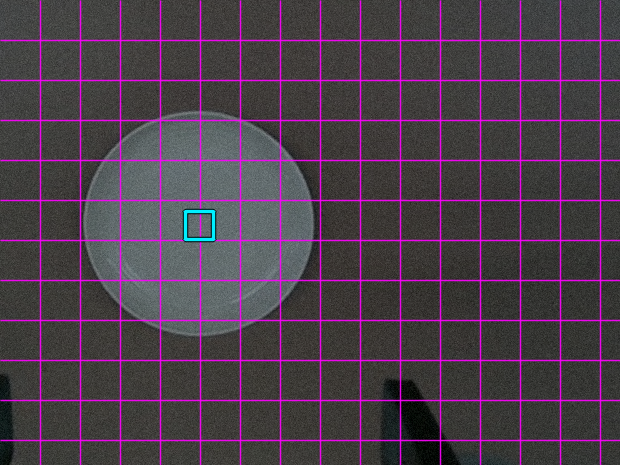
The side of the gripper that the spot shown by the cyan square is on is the left.
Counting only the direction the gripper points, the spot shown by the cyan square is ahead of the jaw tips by 0.40 meters.
